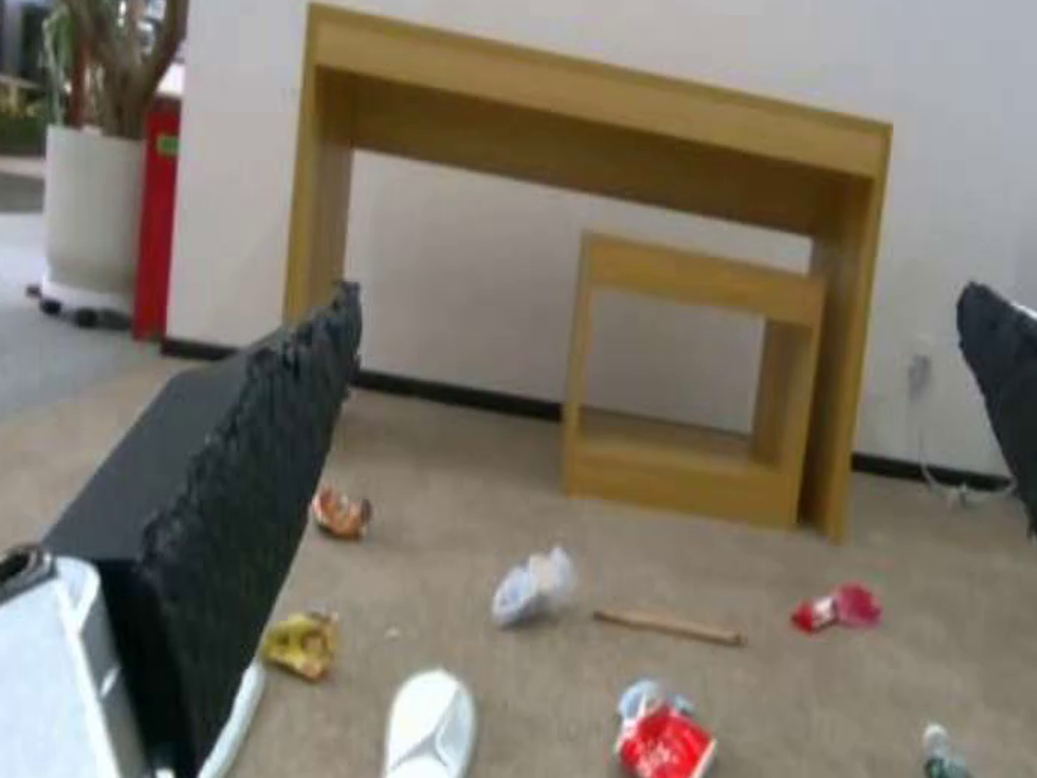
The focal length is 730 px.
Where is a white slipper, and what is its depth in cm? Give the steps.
Position in the image: (433, 709)
Endpoints: (388, 729), (472, 740)
Span in pixels = sqrt((472 - 388)^2 + (740 - 729)^2) = 85 px
Real span ≈ 9.7 cm
Depth = focal length * real span / span in pixels = 730 * 9.7 / 85 = 83.3 cm
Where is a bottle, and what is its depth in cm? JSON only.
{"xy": [948, 766], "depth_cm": 91.0}
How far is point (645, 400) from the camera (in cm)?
226.4
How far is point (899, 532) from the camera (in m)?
1.888
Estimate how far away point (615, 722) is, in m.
0.965
